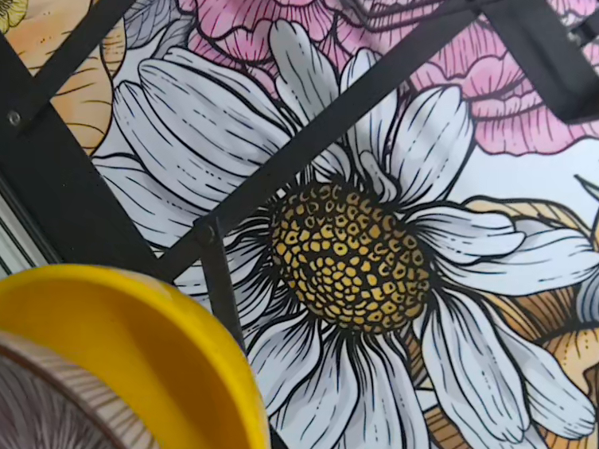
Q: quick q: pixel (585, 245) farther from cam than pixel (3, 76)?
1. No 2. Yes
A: 2.
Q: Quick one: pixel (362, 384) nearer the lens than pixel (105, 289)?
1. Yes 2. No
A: 2.
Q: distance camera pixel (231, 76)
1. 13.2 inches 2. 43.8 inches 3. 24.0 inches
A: 1.
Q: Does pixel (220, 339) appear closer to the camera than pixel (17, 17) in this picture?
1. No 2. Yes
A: 2.
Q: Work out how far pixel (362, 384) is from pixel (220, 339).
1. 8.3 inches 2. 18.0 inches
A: 1.
